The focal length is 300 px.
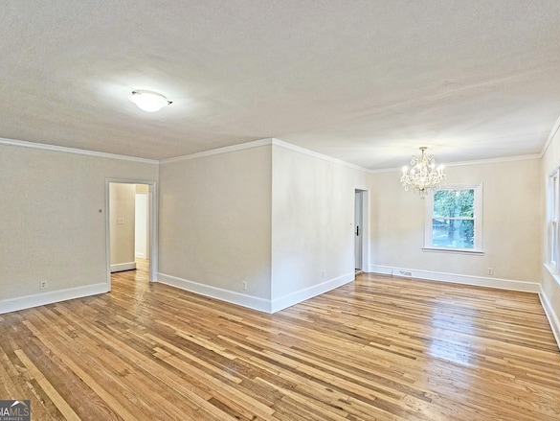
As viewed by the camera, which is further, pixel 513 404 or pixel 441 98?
pixel 441 98

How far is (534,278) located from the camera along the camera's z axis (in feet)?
18.4

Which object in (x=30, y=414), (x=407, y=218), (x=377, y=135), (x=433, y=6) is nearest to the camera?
(x=433, y=6)

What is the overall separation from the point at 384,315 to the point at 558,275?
7.18 feet

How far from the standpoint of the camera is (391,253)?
23.8 ft

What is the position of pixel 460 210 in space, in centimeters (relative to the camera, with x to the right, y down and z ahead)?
(383, 0, 640)

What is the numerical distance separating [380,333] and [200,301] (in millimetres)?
2826

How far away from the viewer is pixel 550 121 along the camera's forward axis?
3.51 metres

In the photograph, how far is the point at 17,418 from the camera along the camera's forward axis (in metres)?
2.12

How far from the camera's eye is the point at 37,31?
1712mm

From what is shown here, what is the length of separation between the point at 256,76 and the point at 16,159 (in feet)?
14.3

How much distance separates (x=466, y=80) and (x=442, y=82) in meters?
0.17

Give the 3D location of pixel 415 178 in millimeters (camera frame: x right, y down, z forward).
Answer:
(2203, -512, 4888)

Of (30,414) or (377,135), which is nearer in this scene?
(30,414)

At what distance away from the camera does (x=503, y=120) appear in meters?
3.48

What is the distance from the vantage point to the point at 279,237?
447 centimetres

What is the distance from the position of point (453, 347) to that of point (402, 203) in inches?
167

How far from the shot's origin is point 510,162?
19.1ft

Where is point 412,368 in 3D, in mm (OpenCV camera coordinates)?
(1245, 1491, 2841)

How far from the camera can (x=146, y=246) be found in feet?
29.9

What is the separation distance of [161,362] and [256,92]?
2710 mm

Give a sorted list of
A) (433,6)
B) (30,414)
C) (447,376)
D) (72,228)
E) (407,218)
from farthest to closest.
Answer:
(407,218)
(72,228)
(447,376)
(30,414)
(433,6)
